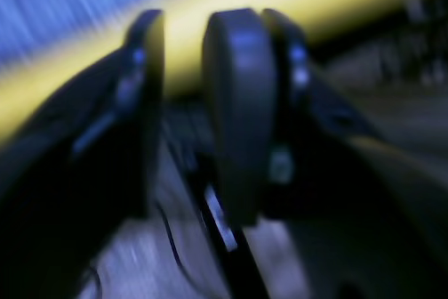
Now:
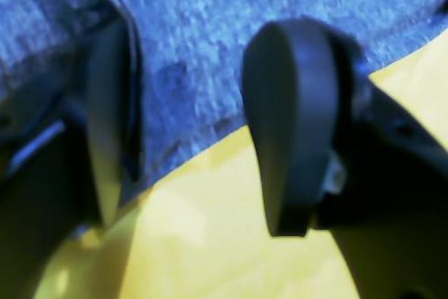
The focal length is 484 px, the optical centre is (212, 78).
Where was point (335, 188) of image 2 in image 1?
on the gripper
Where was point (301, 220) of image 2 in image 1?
on the gripper
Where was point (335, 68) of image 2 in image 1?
on the gripper
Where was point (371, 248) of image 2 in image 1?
on the gripper
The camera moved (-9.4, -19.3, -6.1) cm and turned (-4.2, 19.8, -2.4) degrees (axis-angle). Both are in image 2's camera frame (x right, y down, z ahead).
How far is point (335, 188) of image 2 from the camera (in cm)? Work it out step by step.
In image 1: it moves with the camera, so can't triangulate
Estimated depth ~ 9.1 cm
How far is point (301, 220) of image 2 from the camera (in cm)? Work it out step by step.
In image 1: it moves with the camera, so can't triangulate
Estimated depth ~ 9.2 cm
